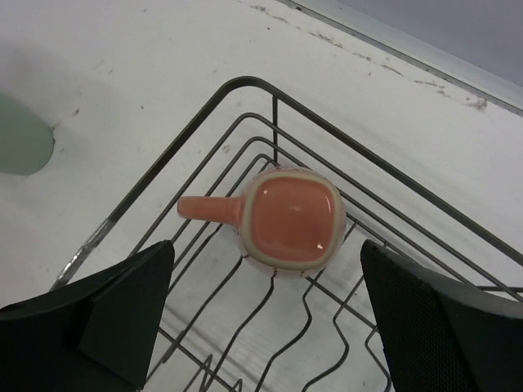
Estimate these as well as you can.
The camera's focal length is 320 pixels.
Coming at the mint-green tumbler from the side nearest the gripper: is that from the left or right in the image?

Right.

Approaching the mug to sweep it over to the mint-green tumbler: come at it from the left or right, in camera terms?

Right.

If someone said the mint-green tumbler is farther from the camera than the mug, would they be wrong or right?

Right.

